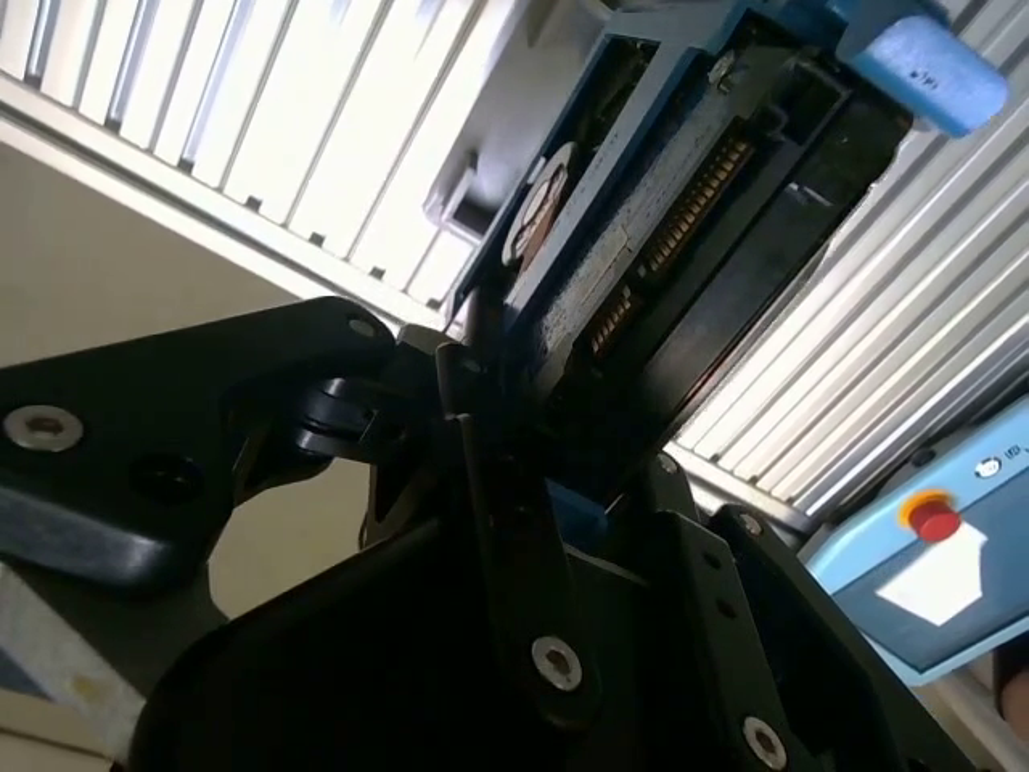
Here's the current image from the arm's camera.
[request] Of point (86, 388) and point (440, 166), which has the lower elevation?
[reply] point (440, 166)
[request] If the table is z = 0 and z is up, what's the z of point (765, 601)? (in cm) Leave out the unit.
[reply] 30.9
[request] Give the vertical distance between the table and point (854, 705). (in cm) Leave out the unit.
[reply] 32.8
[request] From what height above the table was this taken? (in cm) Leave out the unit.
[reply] 37.7
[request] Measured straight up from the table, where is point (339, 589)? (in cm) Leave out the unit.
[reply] 33.0
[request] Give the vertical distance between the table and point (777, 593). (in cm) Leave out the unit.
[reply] 30.9
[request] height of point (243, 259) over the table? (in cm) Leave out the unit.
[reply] 0.0
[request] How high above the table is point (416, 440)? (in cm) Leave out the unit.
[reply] 28.9
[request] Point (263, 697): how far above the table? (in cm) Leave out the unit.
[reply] 34.3
